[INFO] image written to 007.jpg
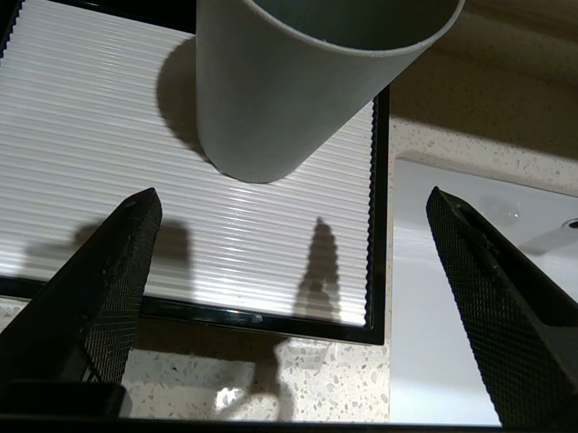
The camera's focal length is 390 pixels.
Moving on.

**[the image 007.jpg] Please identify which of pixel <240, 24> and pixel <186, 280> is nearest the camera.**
Checking pixel <240, 24> against pixel <186, 280>, the one with less depth is pixel <240, 24>.

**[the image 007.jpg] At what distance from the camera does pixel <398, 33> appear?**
From the look of it, pixel <398, 33> is 13.5 cm from the camera.

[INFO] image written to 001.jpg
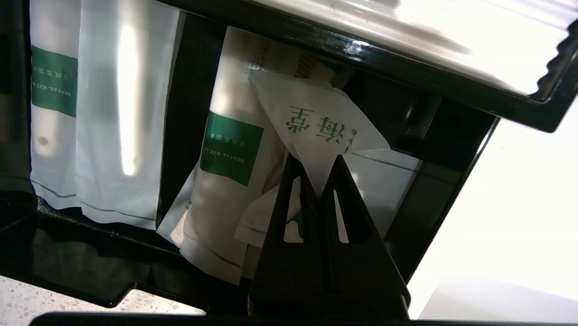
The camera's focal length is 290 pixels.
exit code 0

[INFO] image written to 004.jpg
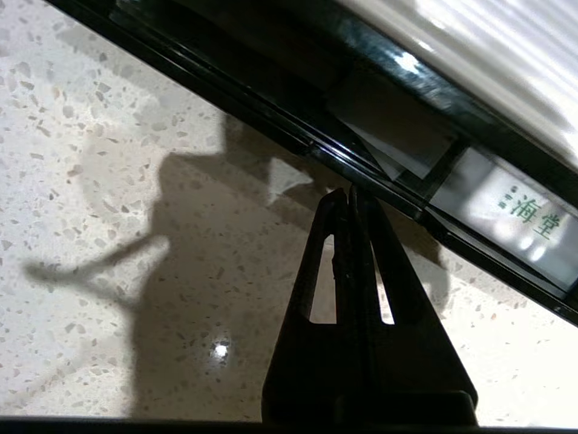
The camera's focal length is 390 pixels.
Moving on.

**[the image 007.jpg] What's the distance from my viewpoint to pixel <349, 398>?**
Pixel <349, 398> sits 24.5 cm from the camera.

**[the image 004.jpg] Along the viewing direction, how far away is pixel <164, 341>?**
The z-distance from the camera to pixel <164, 341> is 18.3 cm.

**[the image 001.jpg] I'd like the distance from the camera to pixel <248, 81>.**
The distance between the lens and pixel <248, 81> is 12.2 cm.

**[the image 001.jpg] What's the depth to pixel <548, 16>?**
The depth at pixel <548, 16> is 8.0 cm.

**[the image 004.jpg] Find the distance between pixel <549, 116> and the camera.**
From the look of it, pixel <549, 116> is 8.7 cm from the camera.

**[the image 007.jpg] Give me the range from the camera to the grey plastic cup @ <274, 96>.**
The camera sees the grey plastic cup @ <274, 96> at a depth of 11.4 cm.

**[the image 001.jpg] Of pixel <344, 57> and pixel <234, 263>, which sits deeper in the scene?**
Of the pair pixel <344, 57> and pixel <234, 263>, the one farther out is pixel <234, 263>.

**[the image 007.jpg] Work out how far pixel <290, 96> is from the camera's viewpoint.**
Measured from the camera, pixel <290, 96> is 11.2 cm away.

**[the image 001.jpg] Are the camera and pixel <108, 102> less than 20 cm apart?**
yes

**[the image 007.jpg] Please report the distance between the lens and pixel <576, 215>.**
Pixel <576, 215> is at a depth of 39.2 cm.

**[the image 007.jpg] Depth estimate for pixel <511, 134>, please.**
The distance between the camera and pixel <511, 134> comes out to 34.7 cm.

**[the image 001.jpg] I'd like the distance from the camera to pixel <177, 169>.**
From the look of it, pixel <177, 169> is 15.3 cm from the camera.

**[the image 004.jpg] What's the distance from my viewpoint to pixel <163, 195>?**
Relative to the camera, pixel <163, 195> sits at a depth of 16.4 cm.

